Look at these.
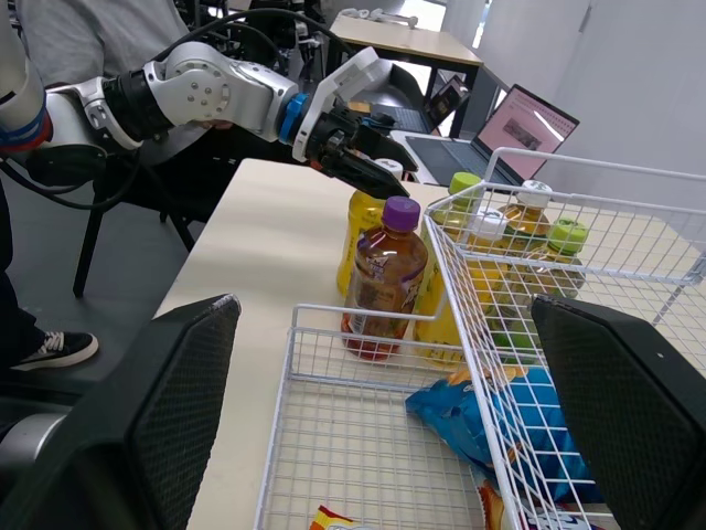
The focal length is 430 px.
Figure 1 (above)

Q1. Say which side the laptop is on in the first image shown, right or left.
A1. right

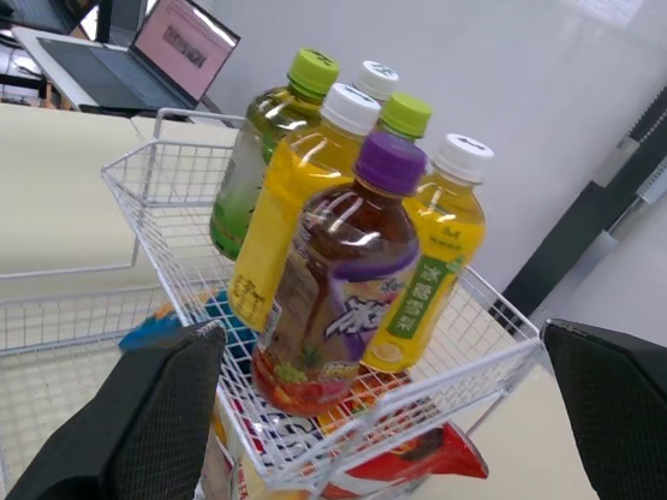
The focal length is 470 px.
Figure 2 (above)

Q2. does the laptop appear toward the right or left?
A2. left

